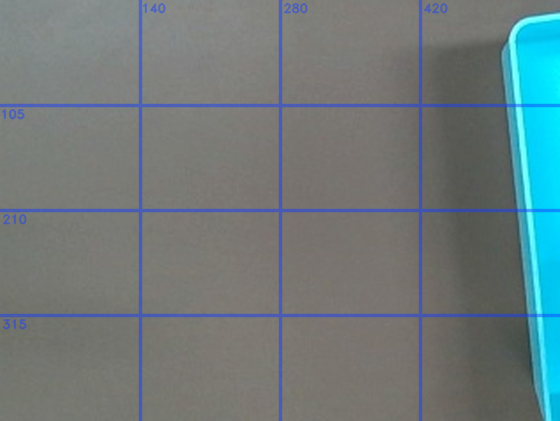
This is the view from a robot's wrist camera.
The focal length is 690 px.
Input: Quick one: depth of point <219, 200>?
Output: The range from the camera to point <219, 200> is 0.579 m.
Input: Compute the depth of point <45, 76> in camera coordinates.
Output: The distance from the camera to point <45, 76> is 0.585 m.
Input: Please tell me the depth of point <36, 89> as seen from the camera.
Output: Point <36, 89> appears at a camera distance of 0.588 m.
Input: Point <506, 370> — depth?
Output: Point <506, 370> is at a depth of 0.565 m.
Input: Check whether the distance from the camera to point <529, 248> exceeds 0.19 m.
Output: Yep
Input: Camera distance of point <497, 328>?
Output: The estimated depth of point <497, 328> from the camera is 0.560 m.
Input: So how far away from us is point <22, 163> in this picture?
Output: The z-distance from the camera to point <22, 163> is 0.601 m.
